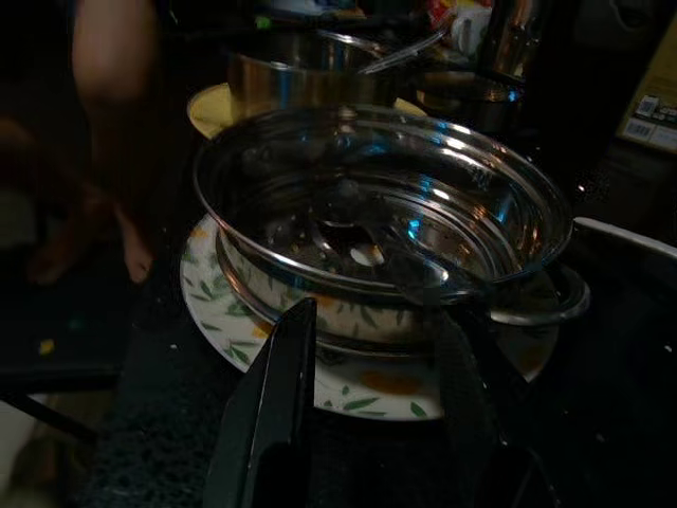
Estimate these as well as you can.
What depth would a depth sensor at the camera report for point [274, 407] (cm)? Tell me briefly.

The camera is separated from point [274, 407] by 7.2 cm.

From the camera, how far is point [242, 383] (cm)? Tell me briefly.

Relative to the camera, point [242, 383] sits at a depth of 7.9 cm.

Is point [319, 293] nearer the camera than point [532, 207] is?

Yes

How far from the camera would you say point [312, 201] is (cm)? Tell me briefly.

From where the picture was taken, point [312, 201] is about 23.1 cm away.

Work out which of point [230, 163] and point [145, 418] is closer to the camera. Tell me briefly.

From the camera's viewpoint, the closer of point [230, 163] and point [145, 418] is point [145, 418].

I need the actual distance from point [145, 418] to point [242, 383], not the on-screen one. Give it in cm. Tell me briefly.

Going straight from point [145, 418] to point [242, 383] covers 10.2 cm.

